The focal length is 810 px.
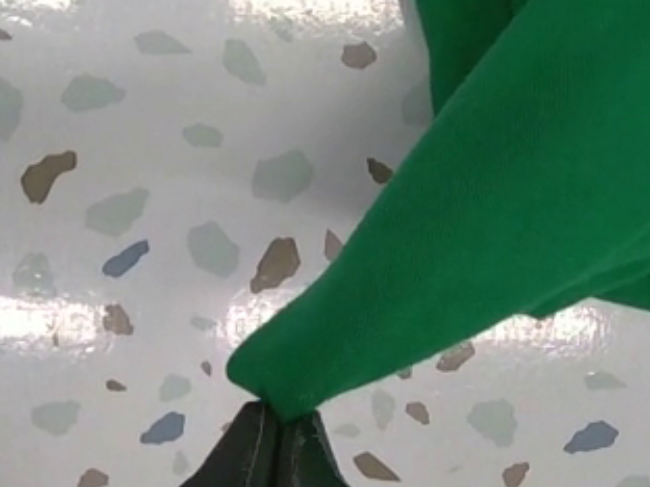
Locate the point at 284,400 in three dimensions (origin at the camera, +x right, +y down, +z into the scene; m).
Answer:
(-0.007, 0.026, 0.135)

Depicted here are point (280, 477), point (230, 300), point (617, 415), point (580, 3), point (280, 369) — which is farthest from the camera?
point (617, 415)

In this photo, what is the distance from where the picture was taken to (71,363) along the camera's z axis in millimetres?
254

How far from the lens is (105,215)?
0.808 ft

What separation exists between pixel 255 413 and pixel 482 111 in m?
0.08

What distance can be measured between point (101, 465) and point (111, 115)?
11.3cm

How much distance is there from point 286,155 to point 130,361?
3.22 inches

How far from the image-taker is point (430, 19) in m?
0.24

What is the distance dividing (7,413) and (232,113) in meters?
0.12

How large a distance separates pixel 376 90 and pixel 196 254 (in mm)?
74

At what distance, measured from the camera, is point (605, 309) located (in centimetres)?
27.3

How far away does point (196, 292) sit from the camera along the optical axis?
25.4 centimetres

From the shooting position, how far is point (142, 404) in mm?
260

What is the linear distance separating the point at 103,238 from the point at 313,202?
0.07m

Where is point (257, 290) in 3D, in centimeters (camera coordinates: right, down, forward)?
(-2.1, 1.5, 25.7)

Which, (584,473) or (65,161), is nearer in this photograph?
(65,161)

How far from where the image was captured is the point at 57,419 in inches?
10.12

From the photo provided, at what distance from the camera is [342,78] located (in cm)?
24.7

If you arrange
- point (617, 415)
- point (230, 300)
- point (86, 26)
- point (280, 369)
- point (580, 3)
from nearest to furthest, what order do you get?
1. point (280, 369)
2. point (580, 3)
3. point (86, 26)
4. point (230, 300)
5. point (617, 415)

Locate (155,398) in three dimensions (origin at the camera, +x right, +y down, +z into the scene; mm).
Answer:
(-55, 50, 260)

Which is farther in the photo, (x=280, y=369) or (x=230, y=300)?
(x=230, y=300)

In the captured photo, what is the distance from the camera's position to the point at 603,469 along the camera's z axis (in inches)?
11.29

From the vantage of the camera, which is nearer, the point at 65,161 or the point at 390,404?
the point at 65,161
